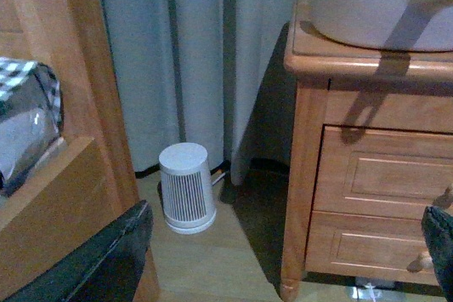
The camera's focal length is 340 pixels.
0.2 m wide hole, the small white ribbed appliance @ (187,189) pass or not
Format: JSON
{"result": true}
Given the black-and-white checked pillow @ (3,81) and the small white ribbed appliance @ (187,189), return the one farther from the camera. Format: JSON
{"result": "small white ribbed appliance"}
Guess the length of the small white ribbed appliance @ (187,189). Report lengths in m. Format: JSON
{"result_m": 0.223}
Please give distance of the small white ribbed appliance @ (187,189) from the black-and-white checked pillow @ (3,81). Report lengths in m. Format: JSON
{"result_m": 0.486}
